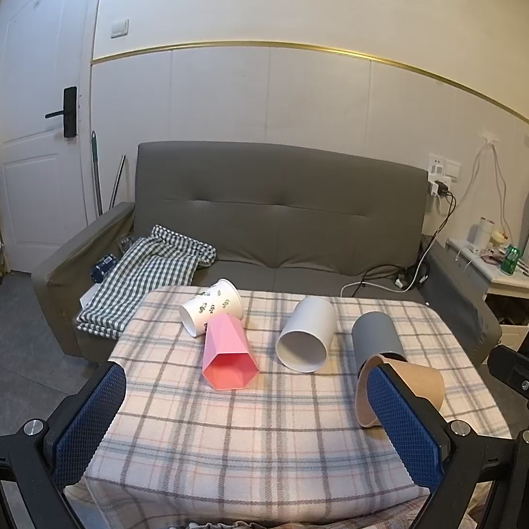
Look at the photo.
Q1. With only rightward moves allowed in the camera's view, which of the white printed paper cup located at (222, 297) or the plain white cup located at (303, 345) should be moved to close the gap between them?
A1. the white printed paper cup

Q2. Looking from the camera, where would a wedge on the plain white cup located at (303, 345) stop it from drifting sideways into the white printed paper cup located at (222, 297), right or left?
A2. left

